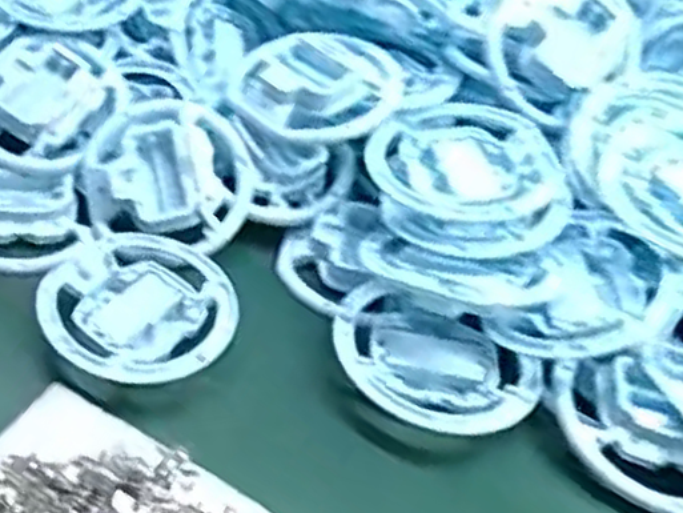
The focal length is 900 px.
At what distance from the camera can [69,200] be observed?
0.534 metres

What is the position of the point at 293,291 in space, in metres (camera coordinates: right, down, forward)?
(-0.030, 0.021, 0.542)

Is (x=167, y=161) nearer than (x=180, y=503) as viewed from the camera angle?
No

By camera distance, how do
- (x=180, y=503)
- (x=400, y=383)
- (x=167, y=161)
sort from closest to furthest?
(x=180, y=503) < (x=400, y=383) < (x=167, y=161)

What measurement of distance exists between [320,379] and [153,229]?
0.430ft

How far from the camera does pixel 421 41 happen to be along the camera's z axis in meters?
0.638

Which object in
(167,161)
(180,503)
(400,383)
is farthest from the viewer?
(167,161)

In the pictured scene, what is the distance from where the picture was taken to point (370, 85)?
55.4 cm

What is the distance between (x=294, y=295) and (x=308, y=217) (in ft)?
0.170

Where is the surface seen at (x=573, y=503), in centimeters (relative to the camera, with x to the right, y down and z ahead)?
(11.2, 12.4, 49.0)

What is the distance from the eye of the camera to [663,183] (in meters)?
0.555

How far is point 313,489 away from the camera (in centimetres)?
46.7

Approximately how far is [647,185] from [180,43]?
29.1cm

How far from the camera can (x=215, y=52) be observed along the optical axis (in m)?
0.625

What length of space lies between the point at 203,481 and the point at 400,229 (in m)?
0.201

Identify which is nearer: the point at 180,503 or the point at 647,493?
the point at 180,503

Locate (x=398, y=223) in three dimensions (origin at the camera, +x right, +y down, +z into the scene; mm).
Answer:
(30, -19, 539)

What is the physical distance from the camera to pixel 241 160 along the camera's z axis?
0.552 meters

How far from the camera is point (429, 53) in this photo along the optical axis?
0.638 meters

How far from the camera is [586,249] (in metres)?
0.549

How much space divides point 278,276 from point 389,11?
195mm

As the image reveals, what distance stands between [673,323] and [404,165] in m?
0.164
